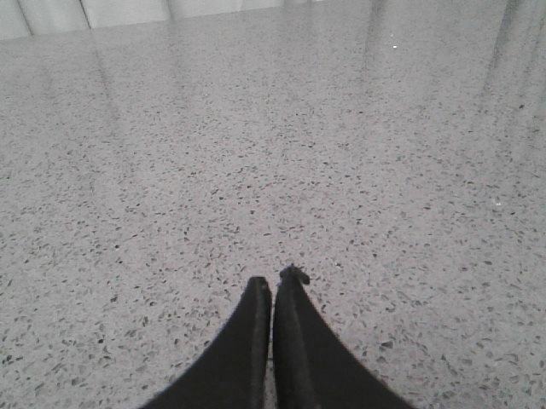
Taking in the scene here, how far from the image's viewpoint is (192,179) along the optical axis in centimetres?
24.6

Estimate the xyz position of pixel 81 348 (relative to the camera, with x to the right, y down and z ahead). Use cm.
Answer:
(-7.1, 6.0, 15.8)

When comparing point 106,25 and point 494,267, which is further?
point 106,25

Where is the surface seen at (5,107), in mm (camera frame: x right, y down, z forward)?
(-227, -68, 359)

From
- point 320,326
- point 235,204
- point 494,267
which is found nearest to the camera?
point 320,326

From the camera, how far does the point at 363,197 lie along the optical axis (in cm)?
22.0

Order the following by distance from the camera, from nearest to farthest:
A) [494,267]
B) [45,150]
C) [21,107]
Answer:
1. [494,267]
2. [45,150]
3. [21,107]

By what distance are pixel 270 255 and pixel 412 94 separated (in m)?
0.20

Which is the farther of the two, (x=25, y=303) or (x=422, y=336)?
(x=25, y=303)

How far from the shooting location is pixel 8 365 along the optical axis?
0.15 meters

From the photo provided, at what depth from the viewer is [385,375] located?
0.14 m

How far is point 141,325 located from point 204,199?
81 millimetres

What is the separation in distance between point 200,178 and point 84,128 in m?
0.13

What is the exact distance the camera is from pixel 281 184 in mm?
235

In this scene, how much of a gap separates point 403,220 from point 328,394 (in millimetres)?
150

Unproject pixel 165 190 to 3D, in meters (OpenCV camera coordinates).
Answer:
(-0.061, 0.002, 0.239)

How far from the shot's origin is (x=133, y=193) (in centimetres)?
23.8

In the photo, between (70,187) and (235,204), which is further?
(70,187)

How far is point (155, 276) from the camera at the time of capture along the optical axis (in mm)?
185

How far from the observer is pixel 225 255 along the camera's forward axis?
0.19 meters

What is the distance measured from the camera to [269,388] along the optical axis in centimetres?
14.2

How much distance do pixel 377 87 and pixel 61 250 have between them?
0.25 m

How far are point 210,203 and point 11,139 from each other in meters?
0.18
